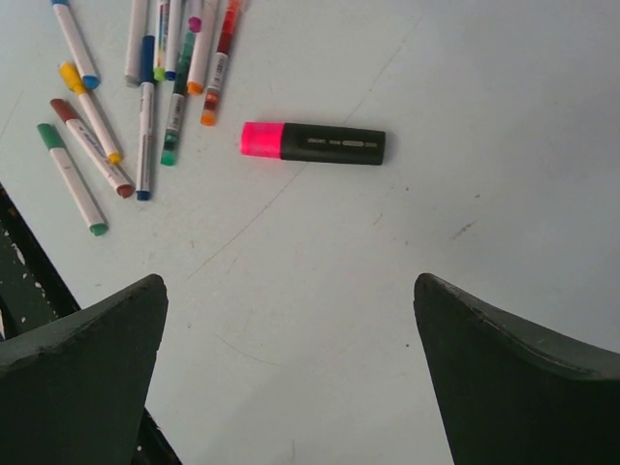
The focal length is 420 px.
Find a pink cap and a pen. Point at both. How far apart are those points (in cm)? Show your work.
Pink cap: at (262, 133), depth ~ 30.6 cm
Pen: at (225, 34), depth ~ 33.3 cm
Gap in the image plane ~ 9.2 cm
Depth gap = 33.3 - 30.6 = 2.7 cm
Straight-line distance = sqrt(gap in the image plane**2 + depth gap**2) = sqrt(9.2**2 + 2.7**2) = 9.6 cm
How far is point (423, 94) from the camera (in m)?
0.29
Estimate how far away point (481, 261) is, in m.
0.27
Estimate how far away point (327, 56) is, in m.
0.32
